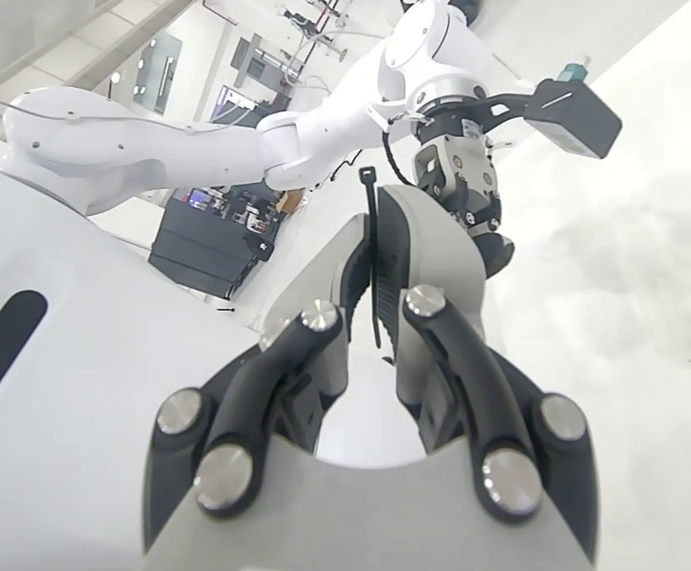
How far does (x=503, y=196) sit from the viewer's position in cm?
58.9

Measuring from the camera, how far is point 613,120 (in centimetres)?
23.6

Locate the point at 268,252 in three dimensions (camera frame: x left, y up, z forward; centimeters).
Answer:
(102.7, 51.5, 522.4)

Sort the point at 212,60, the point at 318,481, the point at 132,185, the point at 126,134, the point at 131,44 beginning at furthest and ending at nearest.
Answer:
the point at 212,60, the point at 131,44, the point at 132,185, the point at 126,134, the point at 318,481

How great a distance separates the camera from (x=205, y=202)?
4858mm

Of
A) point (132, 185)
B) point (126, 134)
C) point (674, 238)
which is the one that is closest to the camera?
point (674, 238)

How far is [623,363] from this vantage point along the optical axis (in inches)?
14.76

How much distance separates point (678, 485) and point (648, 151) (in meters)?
0.335

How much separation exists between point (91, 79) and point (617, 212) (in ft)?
20.306

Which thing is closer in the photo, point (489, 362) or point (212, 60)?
point (489, 362)

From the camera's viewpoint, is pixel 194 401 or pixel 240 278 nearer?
pixel 194 401

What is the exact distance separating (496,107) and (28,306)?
398 mm

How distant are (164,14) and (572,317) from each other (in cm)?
697.1

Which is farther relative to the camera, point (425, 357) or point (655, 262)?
point (655, 262)

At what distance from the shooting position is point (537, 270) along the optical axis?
1.615 feet

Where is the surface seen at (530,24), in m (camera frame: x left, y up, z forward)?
(-1.029, 1.444, 1.776)

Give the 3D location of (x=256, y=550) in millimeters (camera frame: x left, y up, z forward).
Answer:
(12, -35, 62)

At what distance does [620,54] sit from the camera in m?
1.248

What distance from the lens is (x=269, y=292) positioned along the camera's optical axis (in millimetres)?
4564

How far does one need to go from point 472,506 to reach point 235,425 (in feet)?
0.129

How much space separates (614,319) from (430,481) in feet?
1.389

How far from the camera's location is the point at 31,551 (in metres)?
0.298

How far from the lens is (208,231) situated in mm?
5030
